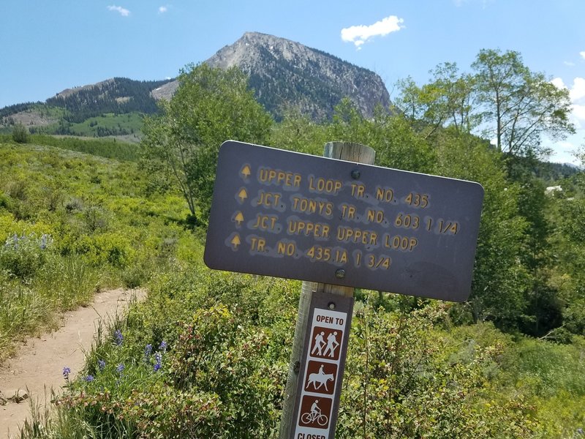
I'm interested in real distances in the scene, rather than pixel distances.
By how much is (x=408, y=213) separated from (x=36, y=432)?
11.3 feet

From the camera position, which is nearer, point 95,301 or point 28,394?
point 28,394

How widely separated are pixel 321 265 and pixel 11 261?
297 inches

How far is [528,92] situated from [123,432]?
31.3 meters

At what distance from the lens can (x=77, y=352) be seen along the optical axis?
5438 millimetres

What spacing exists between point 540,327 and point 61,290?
90.9 ft

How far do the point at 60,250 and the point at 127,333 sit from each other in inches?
218

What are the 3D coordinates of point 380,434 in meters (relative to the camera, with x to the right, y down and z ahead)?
(0.59, 1.43, 2.74)

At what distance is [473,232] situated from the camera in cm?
200

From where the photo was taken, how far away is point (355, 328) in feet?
11.3

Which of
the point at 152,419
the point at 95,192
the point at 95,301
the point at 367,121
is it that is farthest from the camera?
the point at 95,192

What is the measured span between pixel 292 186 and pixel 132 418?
220 centimetres

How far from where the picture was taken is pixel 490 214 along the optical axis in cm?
1866

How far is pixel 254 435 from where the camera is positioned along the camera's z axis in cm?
287

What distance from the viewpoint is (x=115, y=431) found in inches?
133

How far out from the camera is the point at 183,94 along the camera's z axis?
23.2 metres

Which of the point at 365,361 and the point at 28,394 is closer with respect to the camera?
the point at 365,361

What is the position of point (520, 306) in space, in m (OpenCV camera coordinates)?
(11.13, 4.27, 20.09)

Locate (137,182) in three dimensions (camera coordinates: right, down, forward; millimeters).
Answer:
(-11525, -2752, 30656)

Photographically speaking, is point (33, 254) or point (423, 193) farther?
point (33, 254)

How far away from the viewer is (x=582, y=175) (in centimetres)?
2253

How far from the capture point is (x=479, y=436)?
286 cm

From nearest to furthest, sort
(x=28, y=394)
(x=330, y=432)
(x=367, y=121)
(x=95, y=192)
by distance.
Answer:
(x=330, y=432)
(x=28, y=394)
(x=367, y=121)
(x=95, y=192)
